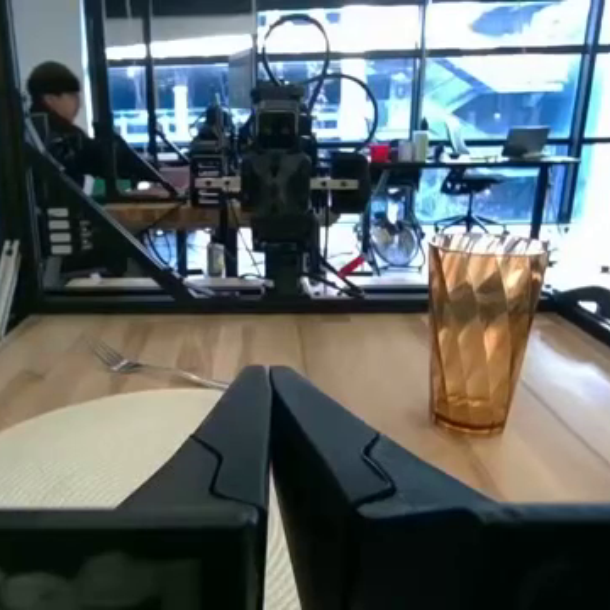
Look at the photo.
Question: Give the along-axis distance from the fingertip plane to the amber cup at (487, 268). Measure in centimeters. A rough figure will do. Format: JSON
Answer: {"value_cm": 30}

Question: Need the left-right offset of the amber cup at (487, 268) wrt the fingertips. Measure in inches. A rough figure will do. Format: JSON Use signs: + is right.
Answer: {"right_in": 7}

